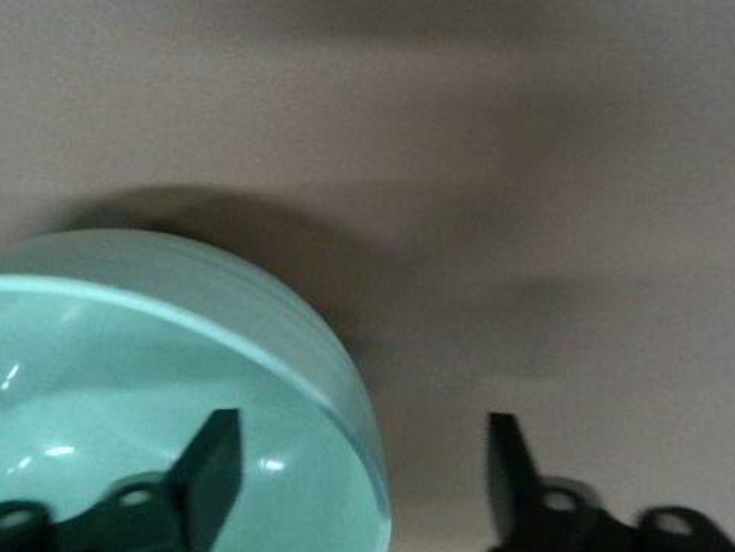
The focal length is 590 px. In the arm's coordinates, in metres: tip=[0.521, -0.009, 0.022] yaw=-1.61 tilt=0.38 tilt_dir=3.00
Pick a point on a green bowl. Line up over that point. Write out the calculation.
Green bowl: at (77, 354)
Going straight down, the gripper lands at: (367, 439)
Offset right in the image ≈ -0.087 m
Offset up in the image ≈ 0.015 m
Image right, in the arm's axes = (cos(yaw), sin(yaw)) = (cos(-1.61), sin(-1.61)) = (-0.039, -0.999)
Image up, in the arm's axes = (-sin(yaw), cos(yaw)) = (0.999, -0.039)
Move = offset right × image right + offset up × image up = -0.087 × (-0.039, -0.999) + 0.015 × (0.999, -0.039) = (0.018, 0.086) m
New position = tip + move = (0.521, -0.009) + (0.018, 0.086) = (0.539, 0.077) m
Length of the move = √(0.018² + 0.086²) = 0.088 m
Lined up already (within 0.02 m)? 0.088 ≥ 0.02, so no
